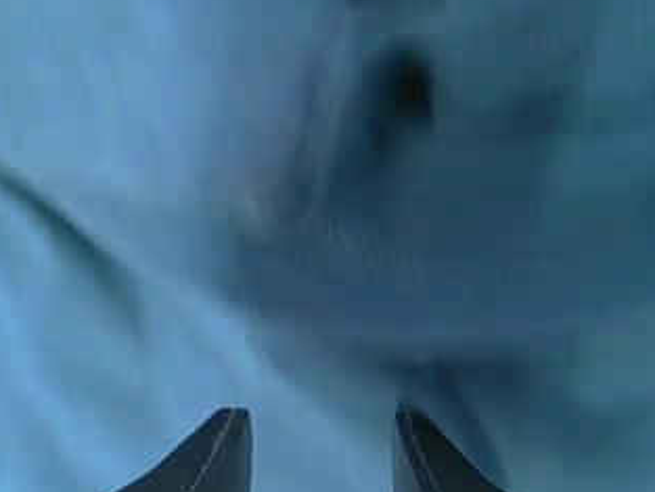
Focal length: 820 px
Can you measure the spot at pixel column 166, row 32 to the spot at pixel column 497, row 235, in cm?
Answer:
5.9 centimeters
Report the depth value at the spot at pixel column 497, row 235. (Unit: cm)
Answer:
13.0 centimeters
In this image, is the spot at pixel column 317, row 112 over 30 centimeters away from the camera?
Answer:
no
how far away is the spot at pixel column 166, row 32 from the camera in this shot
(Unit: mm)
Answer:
125 millimeters
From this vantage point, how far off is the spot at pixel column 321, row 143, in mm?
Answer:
129 millimeters
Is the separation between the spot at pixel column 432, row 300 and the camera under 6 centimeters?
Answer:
no
